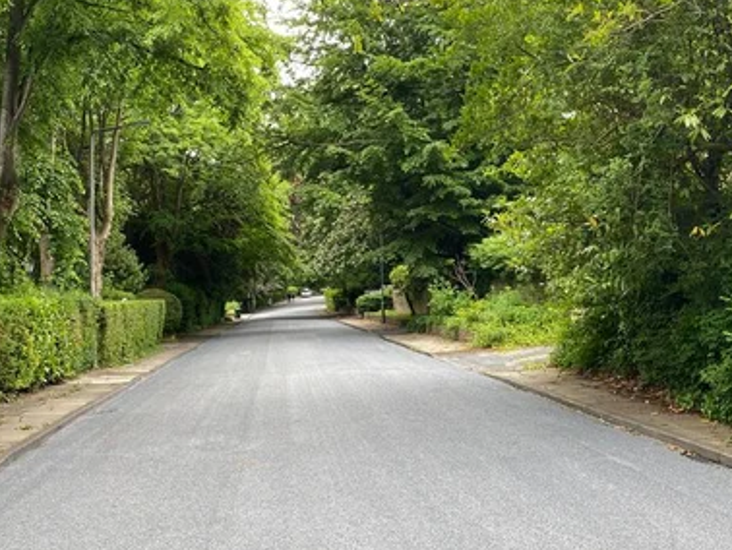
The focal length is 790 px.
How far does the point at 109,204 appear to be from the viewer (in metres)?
25.6

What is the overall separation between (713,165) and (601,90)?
1703mm

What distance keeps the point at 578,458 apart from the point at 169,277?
1261 inches

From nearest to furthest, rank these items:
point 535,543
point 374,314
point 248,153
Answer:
point 535,543
point 248,153
point 374,314

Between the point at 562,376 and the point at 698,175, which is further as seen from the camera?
the point at 562,376

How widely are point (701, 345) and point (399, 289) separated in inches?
1050

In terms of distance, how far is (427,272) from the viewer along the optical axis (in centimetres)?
2988

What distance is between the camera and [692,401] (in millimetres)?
10075

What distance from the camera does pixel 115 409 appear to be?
12241 mm

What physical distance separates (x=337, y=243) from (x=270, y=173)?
485 centimetres

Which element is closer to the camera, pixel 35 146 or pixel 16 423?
pixel 16 423

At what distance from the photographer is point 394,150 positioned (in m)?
29.4

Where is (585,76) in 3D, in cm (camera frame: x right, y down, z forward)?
(275, -249, 993)

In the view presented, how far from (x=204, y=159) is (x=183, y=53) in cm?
2158

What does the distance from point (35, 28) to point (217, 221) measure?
2267cm

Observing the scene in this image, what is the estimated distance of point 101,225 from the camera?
26044 millimetres

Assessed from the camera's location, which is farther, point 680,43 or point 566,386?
point 566,386

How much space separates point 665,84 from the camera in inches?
364

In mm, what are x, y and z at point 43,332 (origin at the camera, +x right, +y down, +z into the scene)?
(-5970, 1055, 14492)

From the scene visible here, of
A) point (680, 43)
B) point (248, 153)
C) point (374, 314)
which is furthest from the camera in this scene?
point (374, 314)

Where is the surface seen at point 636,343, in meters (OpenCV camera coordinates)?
(4.10, 1.04, 12.18)

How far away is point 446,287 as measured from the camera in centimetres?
2969

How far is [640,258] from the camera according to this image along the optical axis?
10.2 metres
